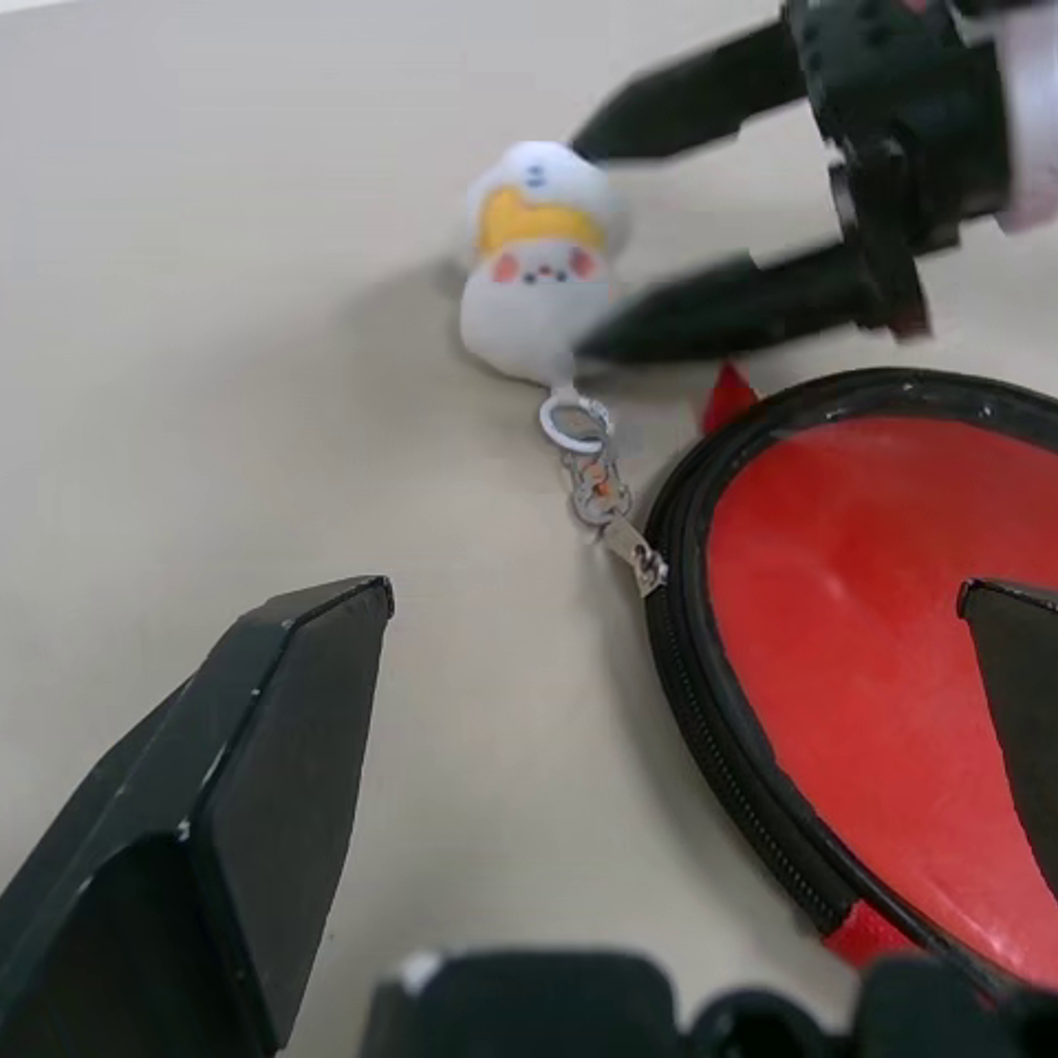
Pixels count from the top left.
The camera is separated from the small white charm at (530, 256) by 242 millimetres.
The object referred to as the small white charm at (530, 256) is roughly 73 millimetres long.
